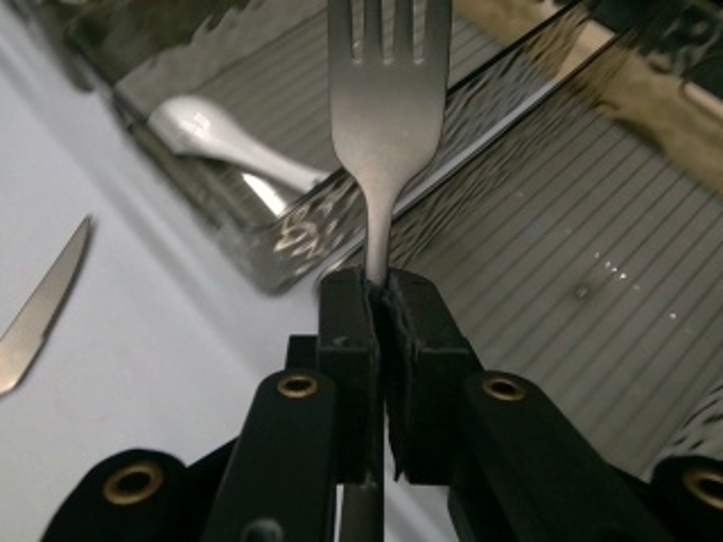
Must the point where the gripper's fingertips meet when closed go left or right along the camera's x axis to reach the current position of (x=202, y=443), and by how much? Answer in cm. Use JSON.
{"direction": "left", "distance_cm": 7.4}

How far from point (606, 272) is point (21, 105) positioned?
36.9cm

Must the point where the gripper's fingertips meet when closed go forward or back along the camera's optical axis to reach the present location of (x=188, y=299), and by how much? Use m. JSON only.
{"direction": "forward", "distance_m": 0.140}

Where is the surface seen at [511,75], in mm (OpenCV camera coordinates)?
(79, -103, 266)

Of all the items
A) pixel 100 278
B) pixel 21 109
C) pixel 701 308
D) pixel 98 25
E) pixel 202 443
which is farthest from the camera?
pixel 98 25

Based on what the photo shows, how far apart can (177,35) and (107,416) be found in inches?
10.10

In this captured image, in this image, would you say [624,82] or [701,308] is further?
[624,82]

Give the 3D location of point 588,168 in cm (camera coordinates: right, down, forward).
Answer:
(13.8, -6.3, 31.2)

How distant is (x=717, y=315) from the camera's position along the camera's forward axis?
0.275m

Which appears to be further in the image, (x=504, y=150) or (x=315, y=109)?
(x=315, y=109)

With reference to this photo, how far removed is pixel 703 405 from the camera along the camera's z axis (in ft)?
0.818

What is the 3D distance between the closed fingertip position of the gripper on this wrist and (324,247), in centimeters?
14.6

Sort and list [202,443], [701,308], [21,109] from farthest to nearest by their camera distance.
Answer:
[21,109] → [701,308] → [202,443]

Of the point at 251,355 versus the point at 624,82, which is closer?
the point at 251,355

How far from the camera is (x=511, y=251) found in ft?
0.919

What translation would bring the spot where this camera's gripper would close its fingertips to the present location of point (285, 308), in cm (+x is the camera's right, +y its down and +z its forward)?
(-4.0, 1.3, 14.2)

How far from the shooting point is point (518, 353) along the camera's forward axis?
255 millimetres

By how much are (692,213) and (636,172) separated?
39 mm

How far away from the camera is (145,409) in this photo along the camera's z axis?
228 mm

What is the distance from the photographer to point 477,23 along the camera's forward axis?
1.154 feet

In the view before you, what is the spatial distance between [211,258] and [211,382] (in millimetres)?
68

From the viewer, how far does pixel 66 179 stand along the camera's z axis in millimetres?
277

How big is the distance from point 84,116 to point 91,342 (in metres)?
0.152

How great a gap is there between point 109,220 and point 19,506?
0.149 metres

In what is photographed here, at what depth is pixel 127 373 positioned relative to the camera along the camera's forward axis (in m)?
0.234

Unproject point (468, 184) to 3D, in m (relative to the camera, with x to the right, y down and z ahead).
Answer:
(0.054, -0.044, 0.254)

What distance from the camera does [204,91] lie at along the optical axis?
1.019 ft
